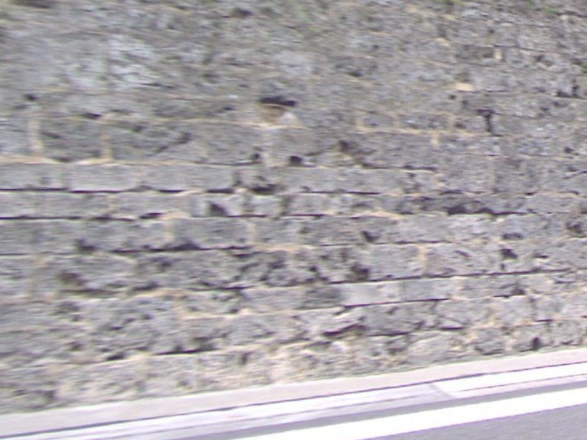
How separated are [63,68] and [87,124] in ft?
1.25

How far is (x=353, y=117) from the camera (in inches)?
249

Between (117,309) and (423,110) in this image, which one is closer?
(117,309)

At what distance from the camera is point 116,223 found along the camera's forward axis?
565cm

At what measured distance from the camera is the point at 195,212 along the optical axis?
5845mm

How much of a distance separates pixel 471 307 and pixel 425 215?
0.79 m

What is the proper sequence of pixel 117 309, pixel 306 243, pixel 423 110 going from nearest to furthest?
1. pixel 117 309
2. pixel 306 243
3. pixel 423 110

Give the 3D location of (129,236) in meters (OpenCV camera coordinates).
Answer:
(-1.00, 0.09, 5.67)

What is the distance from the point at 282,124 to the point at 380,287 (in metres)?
1.35

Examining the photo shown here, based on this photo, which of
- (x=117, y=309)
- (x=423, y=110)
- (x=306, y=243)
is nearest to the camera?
(x=117, y=309)

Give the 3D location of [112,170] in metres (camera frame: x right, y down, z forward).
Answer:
(-1.12, -0.31, 5.71)

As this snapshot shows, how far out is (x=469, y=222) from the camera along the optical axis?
21.0 feet

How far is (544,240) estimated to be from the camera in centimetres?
652

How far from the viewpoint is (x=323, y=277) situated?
600 centimetres

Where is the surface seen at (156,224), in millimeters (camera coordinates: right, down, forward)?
(-850, 25, 5738)

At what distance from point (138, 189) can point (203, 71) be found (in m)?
0.93

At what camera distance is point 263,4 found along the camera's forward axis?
621 cm

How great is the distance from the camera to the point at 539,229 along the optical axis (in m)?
6.60

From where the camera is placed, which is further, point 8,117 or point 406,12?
point 406,12

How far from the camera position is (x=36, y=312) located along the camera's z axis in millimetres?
5468

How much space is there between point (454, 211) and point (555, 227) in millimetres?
959

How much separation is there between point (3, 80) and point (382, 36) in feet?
8.65
